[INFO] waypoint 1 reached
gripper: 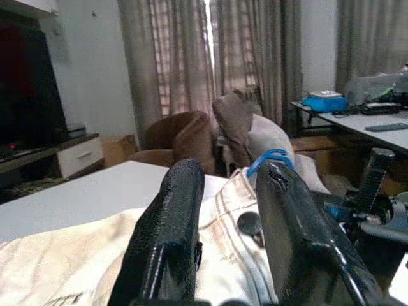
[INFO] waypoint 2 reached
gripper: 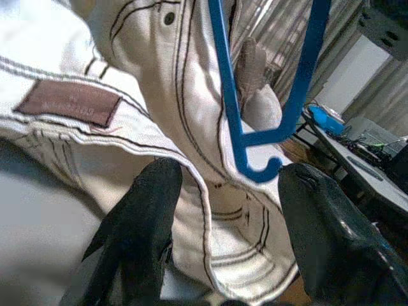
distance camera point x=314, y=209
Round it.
About 7 centimeters

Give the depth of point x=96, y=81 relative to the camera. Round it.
About 15 centimeters

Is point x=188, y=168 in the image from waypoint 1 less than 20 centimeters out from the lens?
Yes

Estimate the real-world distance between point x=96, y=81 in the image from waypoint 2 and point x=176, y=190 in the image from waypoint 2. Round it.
About 9 centimeters

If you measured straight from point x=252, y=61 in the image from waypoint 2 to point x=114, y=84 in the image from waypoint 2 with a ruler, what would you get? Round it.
About 94 centimeters

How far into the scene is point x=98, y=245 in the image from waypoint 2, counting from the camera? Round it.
About 6 centimeters

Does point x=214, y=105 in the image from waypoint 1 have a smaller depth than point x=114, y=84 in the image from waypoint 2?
No

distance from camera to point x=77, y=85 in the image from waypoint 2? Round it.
About 14 centimeters

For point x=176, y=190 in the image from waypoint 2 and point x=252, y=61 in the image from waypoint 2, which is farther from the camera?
Point x=252, y=61 in the image from waypoint 2

